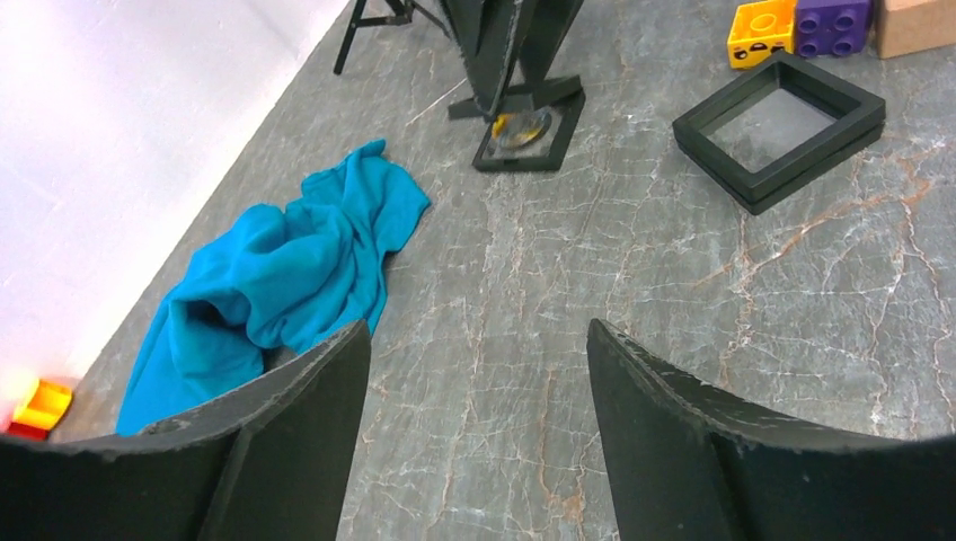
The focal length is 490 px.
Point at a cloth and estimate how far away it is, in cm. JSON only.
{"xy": [283, 281], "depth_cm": 30.6}
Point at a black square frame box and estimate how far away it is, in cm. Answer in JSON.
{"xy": [758, 188], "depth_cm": 23.0}
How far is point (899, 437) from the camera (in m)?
0.178
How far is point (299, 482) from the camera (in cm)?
9.1
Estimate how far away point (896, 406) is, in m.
0.183
